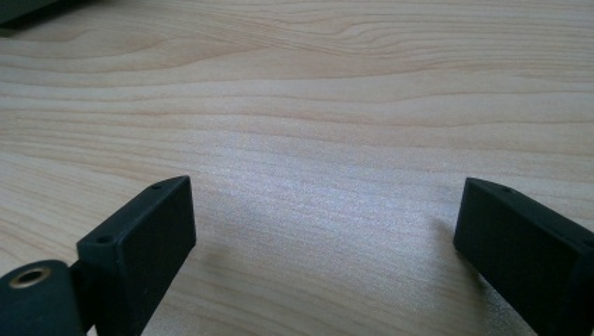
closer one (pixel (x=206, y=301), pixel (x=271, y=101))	pixel (x=206, y=301)
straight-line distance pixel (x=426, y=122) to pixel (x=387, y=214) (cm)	4.8
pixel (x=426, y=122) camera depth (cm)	13.1
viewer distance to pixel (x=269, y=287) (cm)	10.1
